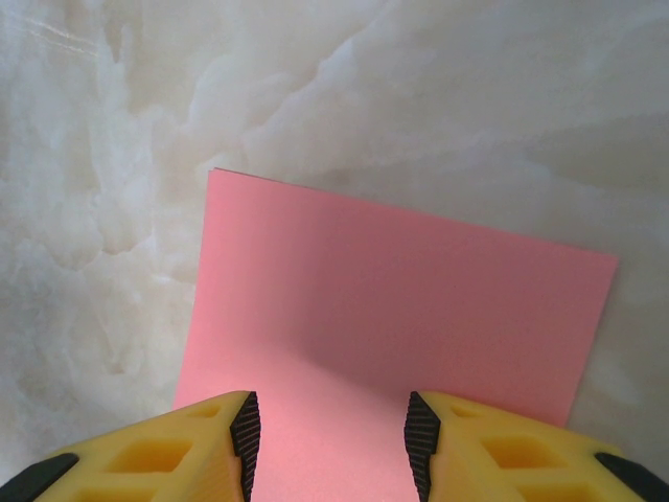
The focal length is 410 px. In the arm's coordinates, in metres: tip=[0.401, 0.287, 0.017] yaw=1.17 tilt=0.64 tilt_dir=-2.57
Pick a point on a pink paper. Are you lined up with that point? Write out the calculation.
Pink paper: at (340, 303)
Where the gripper would land if it went straight down: (353, 397)
Gap right in the image: about -0.003 m
Gap up in the image: about 0.024 m
Image right, in the arm's axes = (cos(yaw), sin(yaw)) = (cos(1.17), sin(1.17)) = (0.390, 0.921)
Image up, in the arm's axes = (-sin(yaw), cos(yaw)) = (-0.921, 0.390)
Move = gap right * image right + gap up * image up = -0.003 * (0.390, 0.921) + 0.024 * (-0.921, 0.390) = (-0.023, 0.007) m
New position = tip + move = (0.401, 0.287) + (-0.023, 0.007) = (0.378, 0.294) m
Distance to move = sqrt((-0.023)^2 + 0.007^2) = 0.024 m
Lined up (within 0.02 m)? 0.024 >= 0.02, so no
